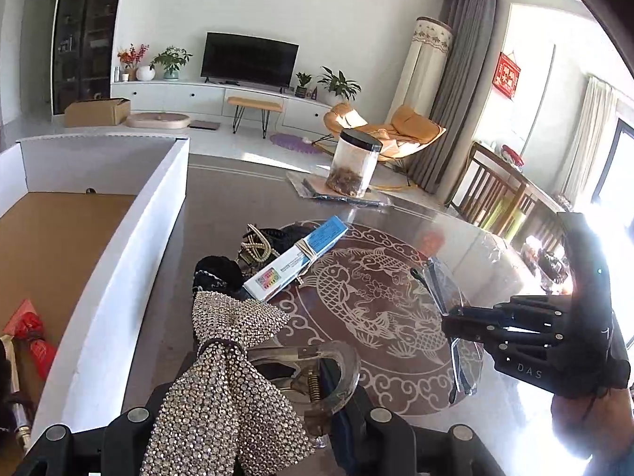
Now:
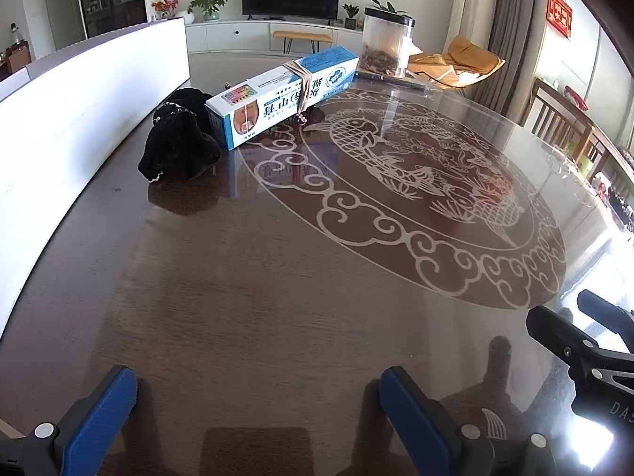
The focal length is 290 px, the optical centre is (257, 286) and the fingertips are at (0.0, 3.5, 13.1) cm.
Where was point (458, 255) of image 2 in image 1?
[404, 385]
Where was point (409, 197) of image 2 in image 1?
[373, 346]
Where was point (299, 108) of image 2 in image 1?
[300, 274]
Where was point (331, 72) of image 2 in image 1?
[328, 246]
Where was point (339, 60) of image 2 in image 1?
[334, 235]
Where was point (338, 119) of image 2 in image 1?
[320, 268]
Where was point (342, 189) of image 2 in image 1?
[332, 349]
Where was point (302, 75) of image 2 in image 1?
[310, 257]
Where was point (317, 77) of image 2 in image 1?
[319, 254]
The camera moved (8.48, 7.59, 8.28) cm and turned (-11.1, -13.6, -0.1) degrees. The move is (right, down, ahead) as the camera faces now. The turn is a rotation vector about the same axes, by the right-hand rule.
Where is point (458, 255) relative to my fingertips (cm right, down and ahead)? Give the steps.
Same point in image 1: (404, 385)
Lens distortion: too large to triangulate
Depth by eye ~ 15.2 cm
Right of the camera ~ 12.9 cm
Down from the camera ~ -2.0 cm
Offset = (right, down, depth) - fingertips = (12.9, -2.0, 15.2) - (0.0, 3.5, 13.1) = (12.9, -5.5, 2.1) cm
Is that point where the fingertips would close? no
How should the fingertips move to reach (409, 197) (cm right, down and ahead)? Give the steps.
Same point in image 1: (373, 346)
Lens distortion: too large to triangulate
Depth by eye ~ 18.0 cm
Right of the camera ~ 10.9 cm
Down from the camera ~ -6.4 cm
Offset = (right, down, depth) - fingertips = (10.9, -6.4, 18.0) - (0.0, 3.5, 13.1) = (10.9, -9.9, 4.9) cm
Is that point where the fingertips would close? no
